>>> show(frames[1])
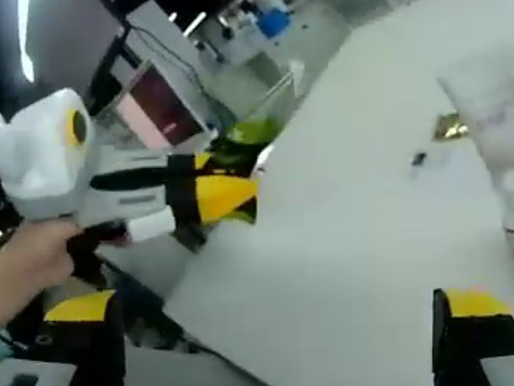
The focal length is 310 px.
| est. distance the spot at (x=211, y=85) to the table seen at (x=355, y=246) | 151.8 in |
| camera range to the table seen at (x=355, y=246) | 14.8 in |
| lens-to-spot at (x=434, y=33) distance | 23.7 in |
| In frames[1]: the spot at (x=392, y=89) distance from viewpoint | 22.6 in |
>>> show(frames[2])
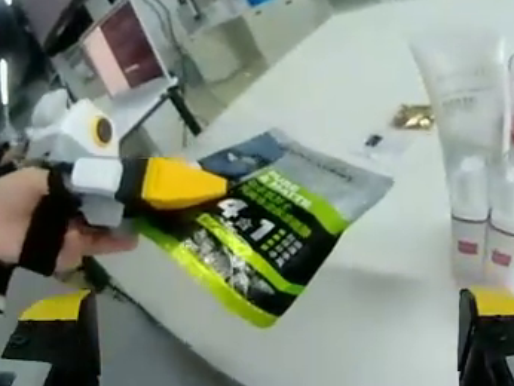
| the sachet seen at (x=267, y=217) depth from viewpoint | 6.7 in |
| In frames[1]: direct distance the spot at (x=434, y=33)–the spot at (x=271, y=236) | 24.1 in |
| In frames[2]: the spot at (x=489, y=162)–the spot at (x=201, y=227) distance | 6.7 in |
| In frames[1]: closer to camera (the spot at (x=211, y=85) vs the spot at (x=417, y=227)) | The spot at (x=417, y=227) |
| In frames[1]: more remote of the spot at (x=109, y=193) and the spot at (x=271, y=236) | The spot at (x=271, y=236) |
